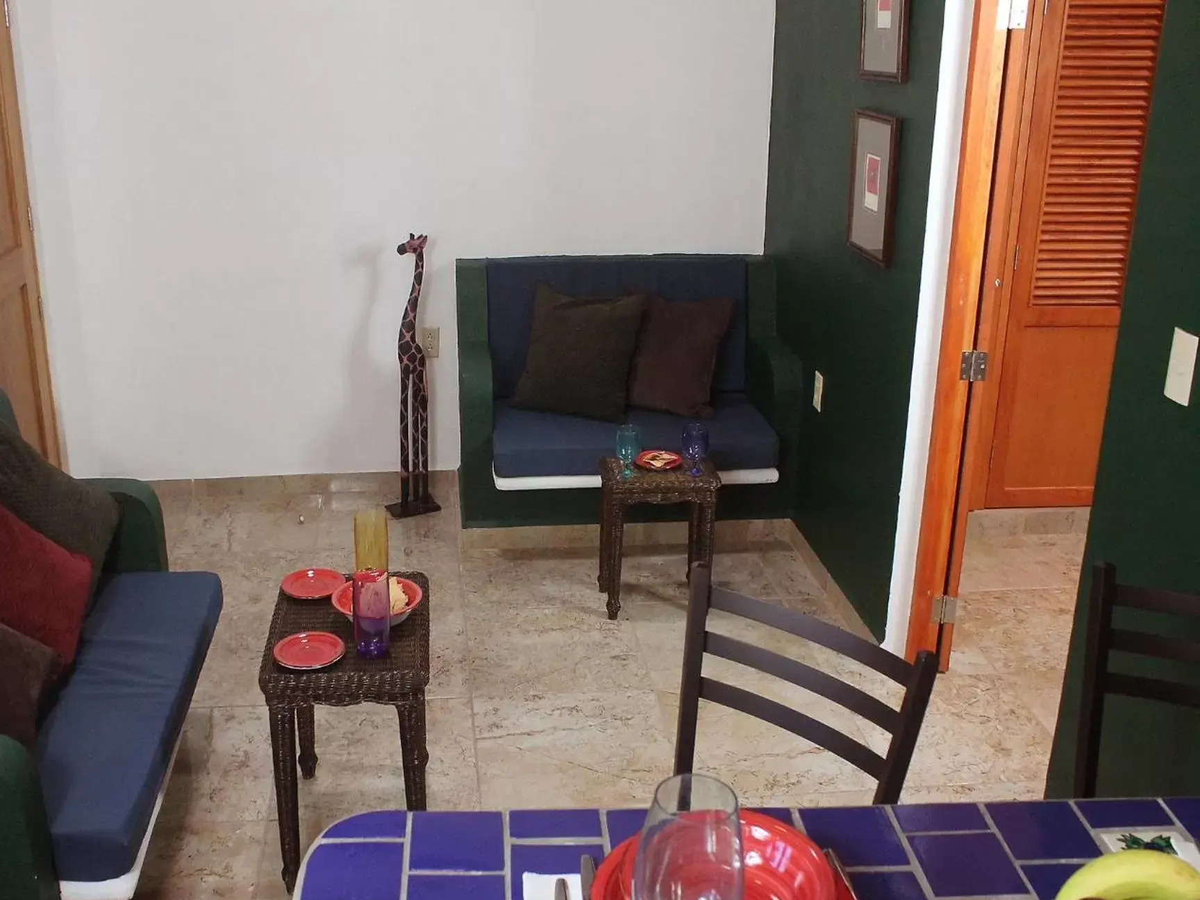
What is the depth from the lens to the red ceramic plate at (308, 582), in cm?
287.9
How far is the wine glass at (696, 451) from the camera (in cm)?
396.9
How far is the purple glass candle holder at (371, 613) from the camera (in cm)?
258.8
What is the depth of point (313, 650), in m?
2.607
